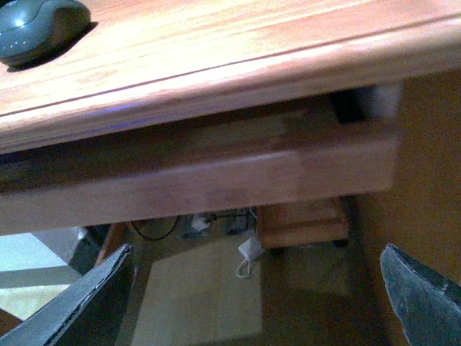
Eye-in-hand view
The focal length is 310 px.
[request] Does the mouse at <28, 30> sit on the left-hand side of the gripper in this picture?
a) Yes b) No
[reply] a
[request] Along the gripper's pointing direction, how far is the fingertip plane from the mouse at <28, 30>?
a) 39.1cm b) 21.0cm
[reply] b
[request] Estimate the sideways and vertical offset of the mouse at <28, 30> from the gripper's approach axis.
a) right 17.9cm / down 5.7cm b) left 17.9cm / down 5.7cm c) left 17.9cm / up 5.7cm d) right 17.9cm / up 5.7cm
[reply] c
